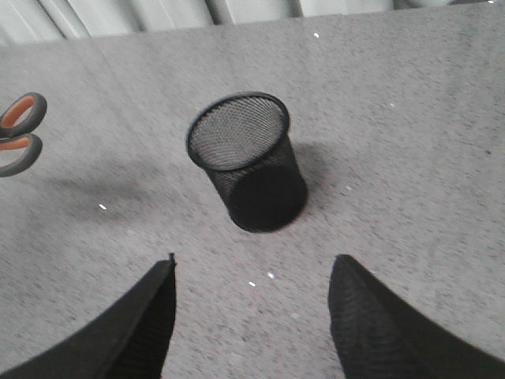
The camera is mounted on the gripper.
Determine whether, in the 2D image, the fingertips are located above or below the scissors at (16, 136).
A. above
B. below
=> B
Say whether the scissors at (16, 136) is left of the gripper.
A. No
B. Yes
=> B
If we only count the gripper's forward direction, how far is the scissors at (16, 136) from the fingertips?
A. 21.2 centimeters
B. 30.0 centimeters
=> A
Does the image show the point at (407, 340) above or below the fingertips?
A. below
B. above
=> A
